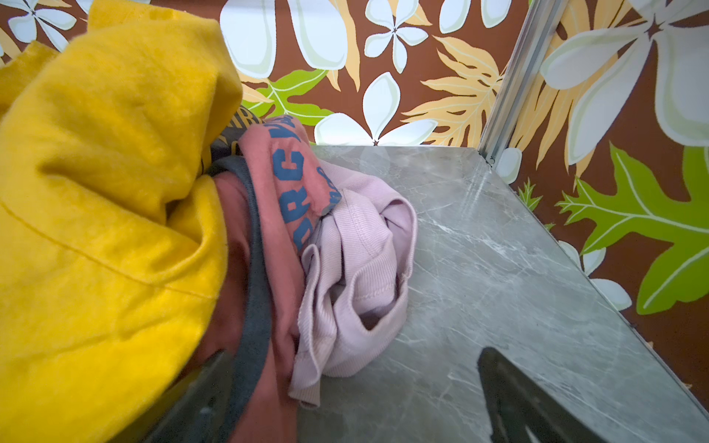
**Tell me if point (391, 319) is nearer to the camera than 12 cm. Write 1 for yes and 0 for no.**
0

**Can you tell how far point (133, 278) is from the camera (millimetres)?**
76 mm.

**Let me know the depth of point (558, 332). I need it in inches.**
8.2 in.

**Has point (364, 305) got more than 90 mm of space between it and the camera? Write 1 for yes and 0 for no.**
1

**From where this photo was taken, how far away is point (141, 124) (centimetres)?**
8.8 cm.

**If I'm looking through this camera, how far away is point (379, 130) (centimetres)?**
46.9 cm.

